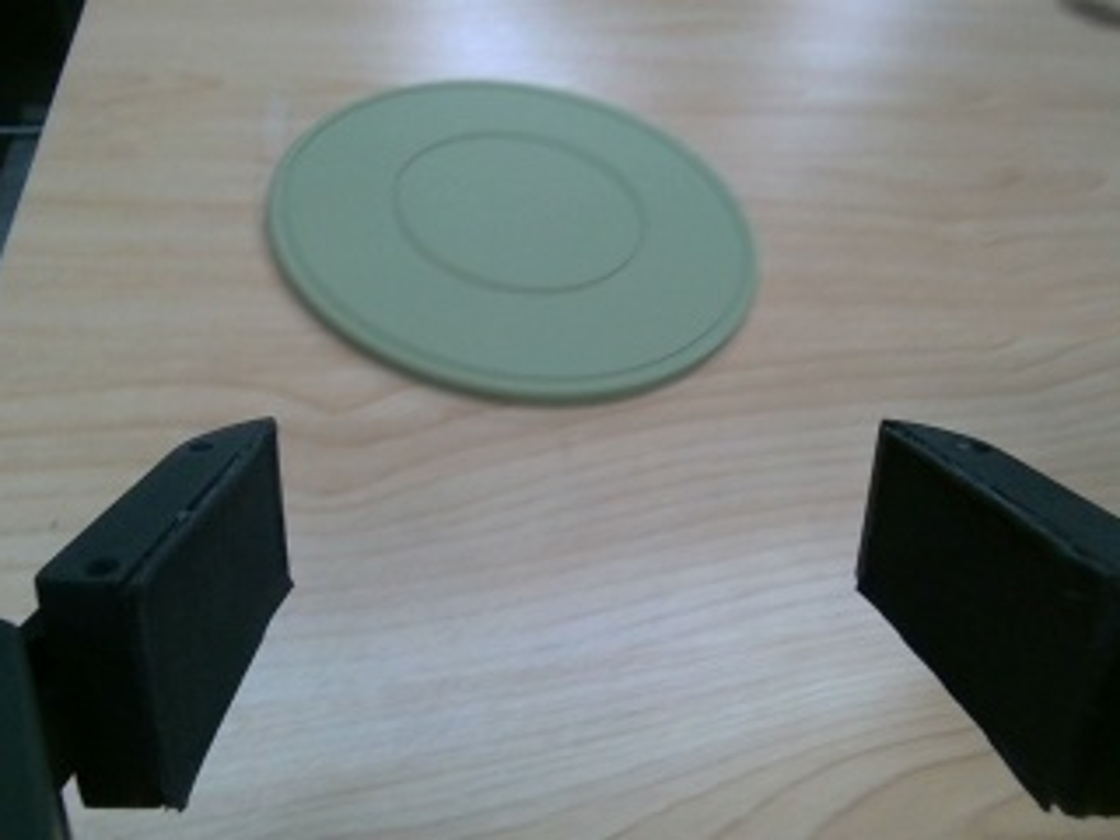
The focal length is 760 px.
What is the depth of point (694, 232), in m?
0.25
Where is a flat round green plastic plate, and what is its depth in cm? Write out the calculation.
Location: (512, 232)
Opposite edges: (271, 241), (747, 241)
Size in pixels = 747 − 271 = 476 px
Real size ≈ 15.4 cm
Depth = focal length × real size ÷ size in pixels = 760 × 15.4 ÷ 476 = 24.6 cm
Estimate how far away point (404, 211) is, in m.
0.24
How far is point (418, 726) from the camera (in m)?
0.15
